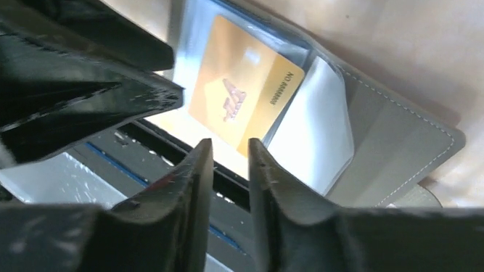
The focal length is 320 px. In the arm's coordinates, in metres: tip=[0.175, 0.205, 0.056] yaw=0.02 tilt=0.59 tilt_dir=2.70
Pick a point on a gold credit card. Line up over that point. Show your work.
Gold credit card: pixel (248, 81)
Going straight down, the gripper lands at: (266, 103)
Gap right in the picture ~ -0.012 m
Gap up in the picture ~ 0.010 m
Picture right, in the arm's axes = (cos(yaw), sin(yaw)) = (cos(0.02), sin(0.02)) = (1.000, 0.020)
Picture up, in the arm's axes = (-sin(yaw), cos(yaw)) = (-0.020, 1.000)
Move = gap right * picture right + gap up * picture up = -0.012 * (1.000, 0.020) + 0.010 * (-0.020, 1.000) = (-0.012, 0.010) m
Target = tip + move = (0.175, 0.205) + (-0.012, 0.010) = (0.163, 0.215) m
Length of the move = sqrt((-0.012)**2 + 0.010**2) = 0.016 m
Lined up before the move (within 0.02 m)? 0.016 < 0.02, so yes
